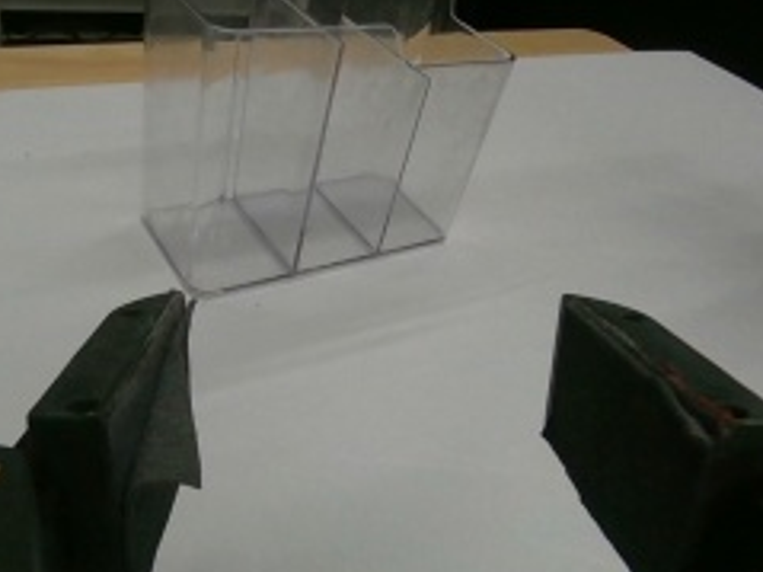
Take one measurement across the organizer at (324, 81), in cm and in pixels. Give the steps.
Physical size ≈ 13.1 cm
Opposite edges: (145, 126), (486, 126)
Size in pixels = 486 - 145 = 341 px
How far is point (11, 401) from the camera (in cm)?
20.7
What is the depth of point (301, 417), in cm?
22.4
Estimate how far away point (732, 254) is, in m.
0.355
